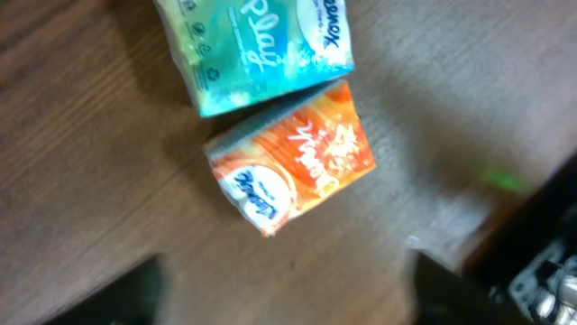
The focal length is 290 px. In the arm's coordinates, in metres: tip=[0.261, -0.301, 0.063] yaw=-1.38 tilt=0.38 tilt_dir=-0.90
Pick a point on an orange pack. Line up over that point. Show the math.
Orange pack: at (293, 154)
Where the gripper would land: (253, 207)
Offset right in the picture ≈ 0.019 m
Offset up in the picture ≈ 0.025 m
Picture right, in the arm's axes = (cos(yaw), sin(yaw)) = (cos(-1.38), sin(-1.38)) = (0.190, -0.982)
Picture up, in the arm's axes = (-sin(yaw), cos(yaw)) = (0.982, 0.190)
Move = offset right * picture right + offset up * picture up = 0.019 * (0.190, -0.982) + 0.025 * (0.982, 0.190) = (0.028, -0.014) m
New position = tip + move = (0.261, -0.301) + (0.028, -0.014) = (0.289, -0.315) m
Length of the move = sqrt(0.028^2 + (-0.014)^2) = 0.031 m
Already lined up (within 0.02 m)? 0.031 >= 0.02, so no
